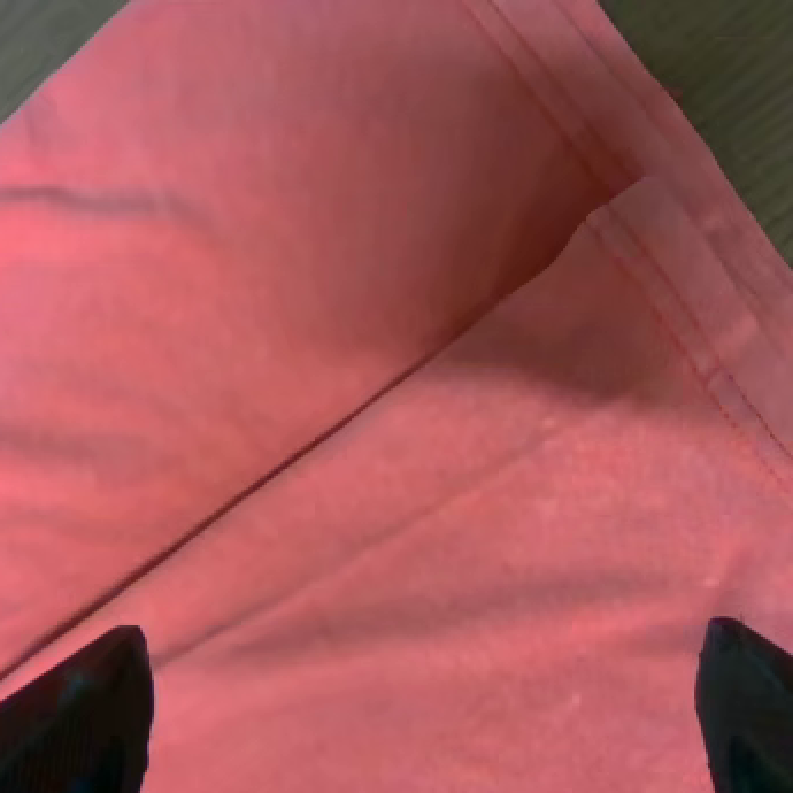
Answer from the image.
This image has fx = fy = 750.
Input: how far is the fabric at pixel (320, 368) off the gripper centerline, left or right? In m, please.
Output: left by 0.029
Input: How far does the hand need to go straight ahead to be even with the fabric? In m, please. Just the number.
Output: 0.129
